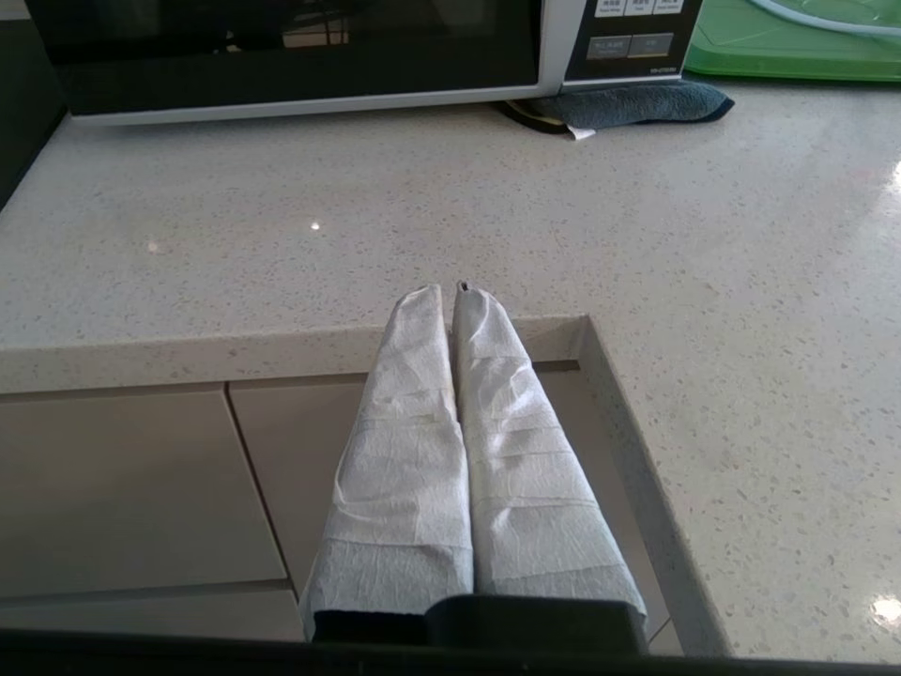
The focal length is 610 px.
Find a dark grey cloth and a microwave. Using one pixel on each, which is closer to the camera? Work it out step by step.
Dark grey cloth: at (661, 101), depth ≈ 48.0 cm
Microwave: at (160, 59), depth ≈ 43.3 cm
Compare the depths: 43.3 < 48.0
Closer to the camera: microwave
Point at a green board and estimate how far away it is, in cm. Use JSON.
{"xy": [748, 43], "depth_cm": 53.2}
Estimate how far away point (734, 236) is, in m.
0.377
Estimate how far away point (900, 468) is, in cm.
27.0
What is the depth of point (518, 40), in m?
0.448
